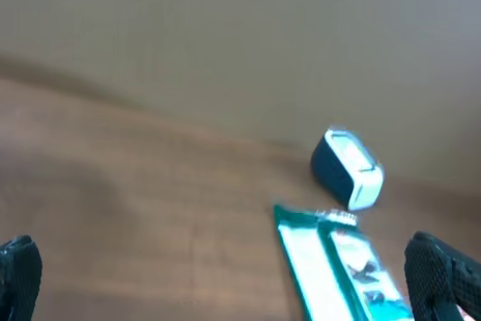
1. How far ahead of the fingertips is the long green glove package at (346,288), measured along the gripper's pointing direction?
18.5 cm more.
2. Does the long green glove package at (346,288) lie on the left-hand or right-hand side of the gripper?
Easy: right.
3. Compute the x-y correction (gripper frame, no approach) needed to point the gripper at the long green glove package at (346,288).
Move 12.8 cm right and 24.0 cm down.
